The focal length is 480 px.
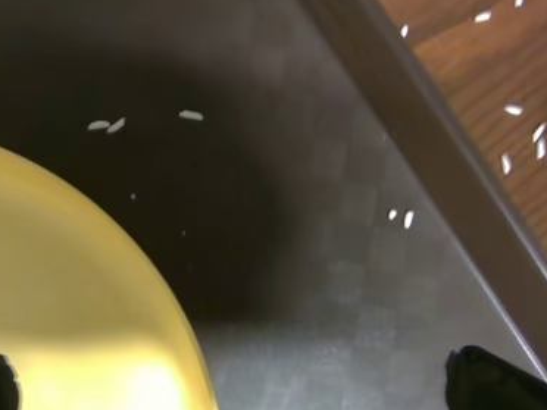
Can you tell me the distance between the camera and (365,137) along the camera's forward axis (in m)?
0.160

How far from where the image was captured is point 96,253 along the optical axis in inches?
5.50

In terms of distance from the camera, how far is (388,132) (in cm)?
16.1

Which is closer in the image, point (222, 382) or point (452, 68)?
point (222, 382)

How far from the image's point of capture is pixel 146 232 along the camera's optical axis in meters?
0.143

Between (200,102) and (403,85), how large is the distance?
0.068 metres

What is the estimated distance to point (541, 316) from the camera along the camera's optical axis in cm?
16.5

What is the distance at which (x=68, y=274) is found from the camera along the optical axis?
0.452 ft

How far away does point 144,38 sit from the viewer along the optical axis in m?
0.149

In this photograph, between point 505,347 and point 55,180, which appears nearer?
point 55,180

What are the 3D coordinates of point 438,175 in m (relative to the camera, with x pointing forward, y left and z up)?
(0.163, -0.054, 0.010)

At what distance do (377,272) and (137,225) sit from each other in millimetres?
77

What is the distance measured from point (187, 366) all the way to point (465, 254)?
0.096 m

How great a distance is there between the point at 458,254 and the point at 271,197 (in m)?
0.064

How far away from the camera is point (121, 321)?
139mm

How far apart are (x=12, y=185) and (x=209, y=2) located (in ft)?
0.279

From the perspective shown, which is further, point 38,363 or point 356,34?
point 356,34

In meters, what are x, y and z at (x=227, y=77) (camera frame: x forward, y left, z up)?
(0.153, 0.015, 0.041)

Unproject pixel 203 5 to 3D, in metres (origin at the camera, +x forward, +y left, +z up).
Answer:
(0.154, 0.023, 0.065)

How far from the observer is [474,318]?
161 mm

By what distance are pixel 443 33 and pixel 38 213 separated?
0.146 m
